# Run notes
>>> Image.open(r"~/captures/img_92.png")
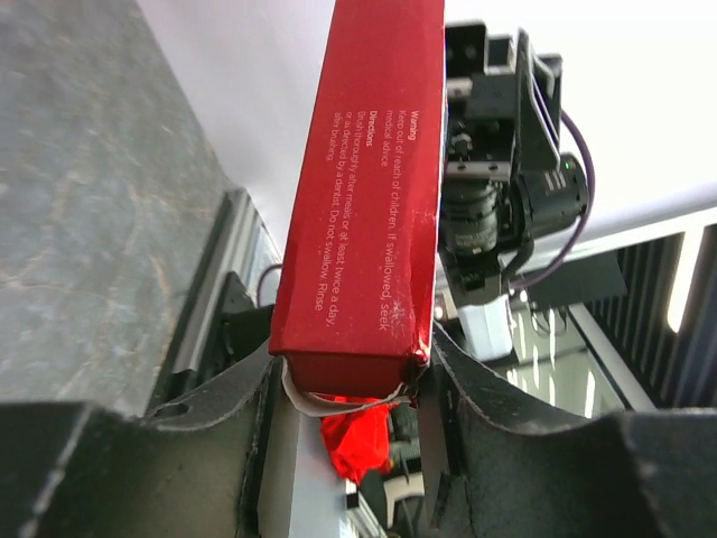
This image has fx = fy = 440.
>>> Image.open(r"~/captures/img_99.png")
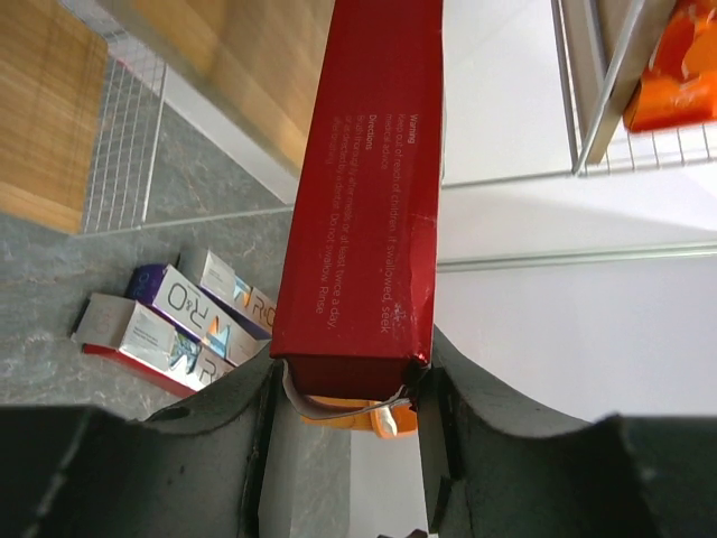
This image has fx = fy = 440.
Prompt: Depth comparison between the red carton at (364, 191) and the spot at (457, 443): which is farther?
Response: the red carton at (364, 191)

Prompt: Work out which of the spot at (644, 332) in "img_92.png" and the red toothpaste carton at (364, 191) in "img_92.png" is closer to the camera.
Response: the red toothpaste carton at (364, 191) in "img_92.png"

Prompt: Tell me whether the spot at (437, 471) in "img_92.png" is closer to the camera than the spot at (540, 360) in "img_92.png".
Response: yes

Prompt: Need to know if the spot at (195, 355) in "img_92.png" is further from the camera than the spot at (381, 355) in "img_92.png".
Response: yes

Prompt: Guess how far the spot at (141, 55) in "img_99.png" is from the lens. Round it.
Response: 0.44 m

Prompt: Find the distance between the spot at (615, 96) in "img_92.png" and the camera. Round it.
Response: 0.68 m

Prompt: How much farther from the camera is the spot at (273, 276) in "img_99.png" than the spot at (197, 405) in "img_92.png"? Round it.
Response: 0.65 m

